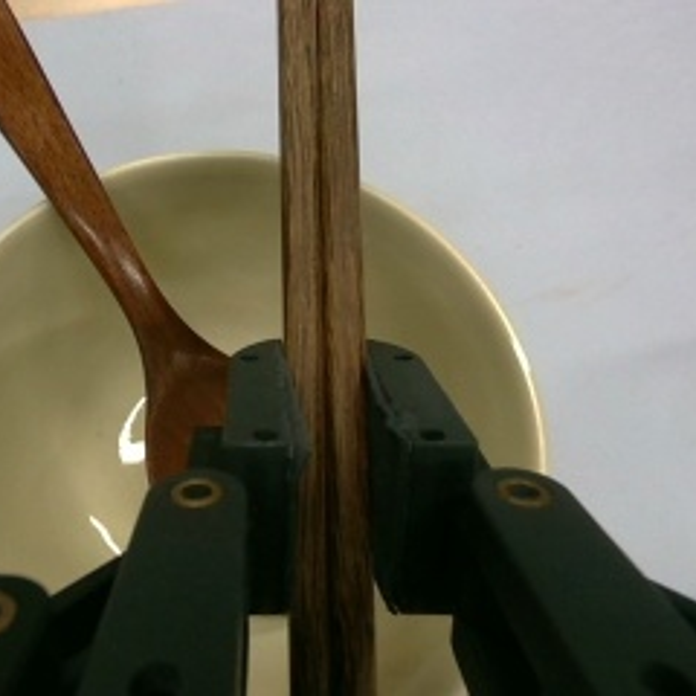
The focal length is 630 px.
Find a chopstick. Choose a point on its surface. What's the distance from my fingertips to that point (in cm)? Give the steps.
Where the fingertips would meet: at (321, 390), depth ≈ 11.4 cm
Chopstick: at (317, 129), depth ≈ 9.5 cm
Ahead = object depth - fingertip depth = 9.5 - 11.4 = -1.9 cm
Right of the fingertips ≈ -0.2 cm
Down from the fingertips ≈ -4.1 cm
Total distance = √(ahead² + right² + down²) = √((-1.9)² + (-0.2)² + (-4.1)²) = 4.5 cm
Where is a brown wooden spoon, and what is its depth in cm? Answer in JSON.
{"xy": [33, 137], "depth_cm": 11.6}
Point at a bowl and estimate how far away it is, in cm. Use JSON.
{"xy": [15, 477], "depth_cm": 14.1}
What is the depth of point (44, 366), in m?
0.147
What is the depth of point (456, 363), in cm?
13.9
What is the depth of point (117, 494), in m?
0.161
